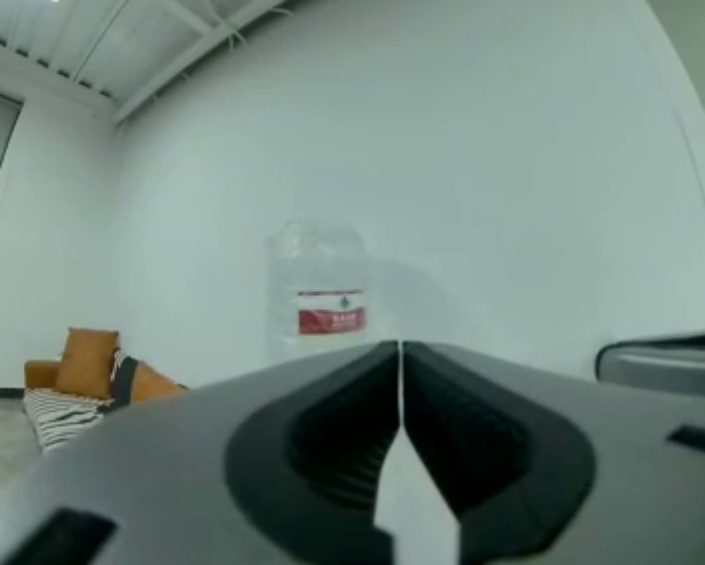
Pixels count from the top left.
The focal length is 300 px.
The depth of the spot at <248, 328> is 4.2 ft.
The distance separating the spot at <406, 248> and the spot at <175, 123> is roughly 6.6 ft.
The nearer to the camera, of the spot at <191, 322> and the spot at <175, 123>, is the spot at <191, 322>.
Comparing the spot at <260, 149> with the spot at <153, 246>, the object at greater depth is the spot at <153, 246>.
